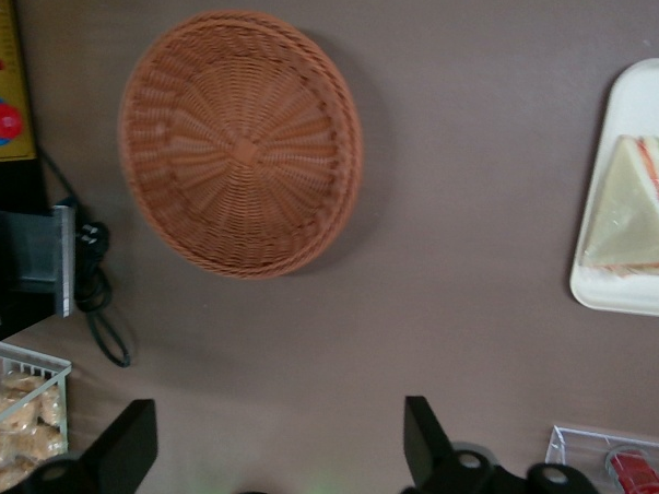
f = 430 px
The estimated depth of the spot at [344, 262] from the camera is 54.4 cm.
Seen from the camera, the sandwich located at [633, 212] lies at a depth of 44.6 cm.
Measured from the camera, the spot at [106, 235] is 60.3 cm away.
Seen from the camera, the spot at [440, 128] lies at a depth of 47.5 cm.
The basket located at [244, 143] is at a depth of 51.5 cm.
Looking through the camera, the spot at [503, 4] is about 43.1 cm away.
